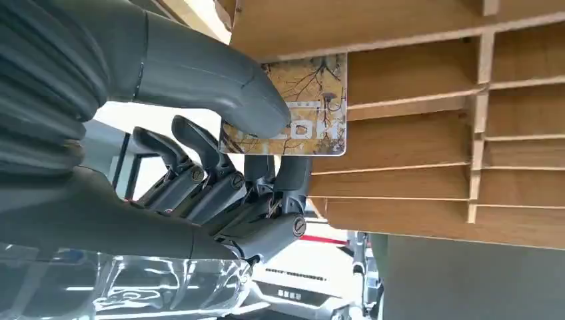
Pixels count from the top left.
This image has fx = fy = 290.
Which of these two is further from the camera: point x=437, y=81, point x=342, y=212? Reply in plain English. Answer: I think point x=342, y=212.
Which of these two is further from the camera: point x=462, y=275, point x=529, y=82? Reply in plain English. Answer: I think point x=462, y=275.
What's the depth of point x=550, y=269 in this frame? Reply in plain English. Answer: The depth is 0.259 m.
